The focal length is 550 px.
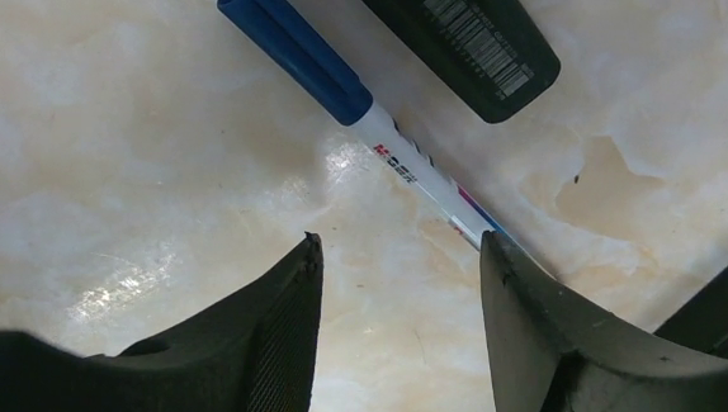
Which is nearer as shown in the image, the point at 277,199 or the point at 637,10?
the point at 637,10

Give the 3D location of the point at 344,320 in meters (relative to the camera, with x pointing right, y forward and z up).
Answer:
(-0.006, 0.191, -0.039)

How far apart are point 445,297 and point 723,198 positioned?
0.310 ft

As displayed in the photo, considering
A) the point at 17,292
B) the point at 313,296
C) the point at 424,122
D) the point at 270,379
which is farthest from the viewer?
the point at 17,292

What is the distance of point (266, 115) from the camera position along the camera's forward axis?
0.477 ft

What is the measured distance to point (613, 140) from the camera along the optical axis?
0.152 meters

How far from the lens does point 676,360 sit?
0.063 m

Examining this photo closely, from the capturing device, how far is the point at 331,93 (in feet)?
0.423

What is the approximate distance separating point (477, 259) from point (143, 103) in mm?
108

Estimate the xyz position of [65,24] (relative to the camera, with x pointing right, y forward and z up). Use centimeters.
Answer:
(-7.0, 13.1, 4.3)

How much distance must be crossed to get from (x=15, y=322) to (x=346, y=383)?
11.3 centimetres

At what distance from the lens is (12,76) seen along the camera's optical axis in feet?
0.452

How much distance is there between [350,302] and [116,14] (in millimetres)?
110

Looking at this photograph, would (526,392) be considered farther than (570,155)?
No

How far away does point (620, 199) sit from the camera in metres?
0.164

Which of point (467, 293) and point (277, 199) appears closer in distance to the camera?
point (277, 199)

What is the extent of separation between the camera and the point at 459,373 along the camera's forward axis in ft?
0.691

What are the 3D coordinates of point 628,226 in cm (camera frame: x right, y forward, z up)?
(8.5, 17.0, -0.7)

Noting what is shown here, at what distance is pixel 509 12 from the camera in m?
0.118

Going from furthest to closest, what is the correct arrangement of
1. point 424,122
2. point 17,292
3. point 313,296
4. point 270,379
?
point 17,292 > point 424,122 > point 313,296 > point 270,379

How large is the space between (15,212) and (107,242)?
0.99 inches

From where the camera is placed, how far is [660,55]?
13.7 cm

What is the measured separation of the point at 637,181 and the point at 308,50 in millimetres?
106
